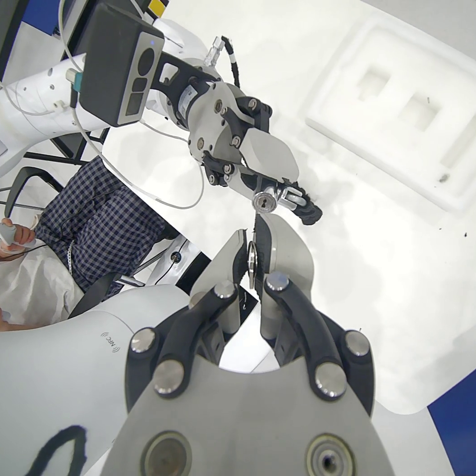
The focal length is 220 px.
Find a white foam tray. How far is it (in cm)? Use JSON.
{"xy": [405, 101], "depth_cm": 33.9}
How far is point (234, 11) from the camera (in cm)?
43.2
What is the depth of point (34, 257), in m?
0.654
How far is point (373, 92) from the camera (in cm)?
35.3
